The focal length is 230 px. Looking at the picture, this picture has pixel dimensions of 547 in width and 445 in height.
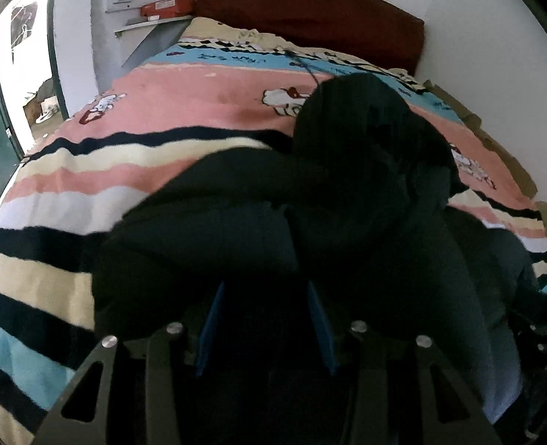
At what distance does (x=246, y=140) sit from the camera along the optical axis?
0.867 ft

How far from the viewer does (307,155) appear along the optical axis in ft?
0.737

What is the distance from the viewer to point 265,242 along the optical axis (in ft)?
0.417

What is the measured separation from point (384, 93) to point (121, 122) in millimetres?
429

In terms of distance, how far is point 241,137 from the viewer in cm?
27.4

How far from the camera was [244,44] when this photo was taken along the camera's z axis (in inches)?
33.44

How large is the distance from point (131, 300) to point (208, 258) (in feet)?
0.167

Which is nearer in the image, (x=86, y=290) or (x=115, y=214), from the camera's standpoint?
(x=86, y=290)

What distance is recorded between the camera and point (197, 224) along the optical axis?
4.70 inches

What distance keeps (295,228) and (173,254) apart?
0.073 meters

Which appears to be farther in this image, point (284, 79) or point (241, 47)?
point (241, 47)

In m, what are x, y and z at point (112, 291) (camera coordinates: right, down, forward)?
(-0.090, 0.039, 0.100)

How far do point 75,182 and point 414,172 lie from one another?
402 mm

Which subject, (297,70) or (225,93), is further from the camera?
(297,70)

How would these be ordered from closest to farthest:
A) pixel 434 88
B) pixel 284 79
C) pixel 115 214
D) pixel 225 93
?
pixel 115 214 < pixel 225 93 < pixel 284 79 < pixel 434 88

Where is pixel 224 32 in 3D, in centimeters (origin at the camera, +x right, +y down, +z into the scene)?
(-24.6, -100.7, 86.6)

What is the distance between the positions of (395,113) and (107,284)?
42.7cm

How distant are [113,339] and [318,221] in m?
0.129

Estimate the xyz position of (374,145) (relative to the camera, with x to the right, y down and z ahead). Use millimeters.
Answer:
(100, -76, 200)

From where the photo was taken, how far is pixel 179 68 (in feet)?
1.729

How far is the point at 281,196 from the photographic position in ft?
0.512

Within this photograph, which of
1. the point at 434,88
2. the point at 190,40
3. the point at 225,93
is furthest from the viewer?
the point at 434,88

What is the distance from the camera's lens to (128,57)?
749 millimetres
